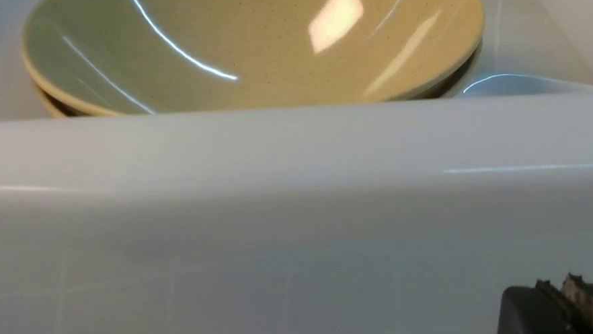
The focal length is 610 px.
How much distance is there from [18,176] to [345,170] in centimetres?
7.7

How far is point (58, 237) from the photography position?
15.2cm

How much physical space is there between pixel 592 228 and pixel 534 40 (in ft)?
1.212

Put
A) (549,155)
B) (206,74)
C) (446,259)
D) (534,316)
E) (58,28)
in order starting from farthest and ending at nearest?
(206,74), (58,28), (446,259), (549,155), (534,316)

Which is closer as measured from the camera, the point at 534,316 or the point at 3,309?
the point at 534,316

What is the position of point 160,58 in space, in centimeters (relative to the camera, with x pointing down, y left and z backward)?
(-6.4, 8.0, -36.3)

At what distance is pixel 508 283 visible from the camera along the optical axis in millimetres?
176

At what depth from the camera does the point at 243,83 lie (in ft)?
1.253

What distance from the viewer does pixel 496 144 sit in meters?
0.138

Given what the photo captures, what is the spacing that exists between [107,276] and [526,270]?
11.9 centimetres

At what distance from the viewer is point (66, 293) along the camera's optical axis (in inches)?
7.15

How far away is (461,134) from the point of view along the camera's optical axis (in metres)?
0.141

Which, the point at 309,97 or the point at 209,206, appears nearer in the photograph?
the point at 209,206

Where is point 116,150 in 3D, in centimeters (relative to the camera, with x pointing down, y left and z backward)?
(-0.4, 4.3, -14.9)

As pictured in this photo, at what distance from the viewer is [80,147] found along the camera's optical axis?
0.150 meters

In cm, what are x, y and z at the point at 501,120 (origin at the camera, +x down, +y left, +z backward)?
(-1.1, -4.9, -14.3)

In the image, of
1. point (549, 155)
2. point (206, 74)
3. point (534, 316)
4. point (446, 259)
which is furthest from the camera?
point (206, 74)

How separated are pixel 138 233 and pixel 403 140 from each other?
0.223ft

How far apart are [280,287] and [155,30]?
23.1 centimetres

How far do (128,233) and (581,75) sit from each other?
1.247 ft

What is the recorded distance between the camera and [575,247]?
0.526 feet

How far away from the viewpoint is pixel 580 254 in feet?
0.534

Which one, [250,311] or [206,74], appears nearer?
[250,311]
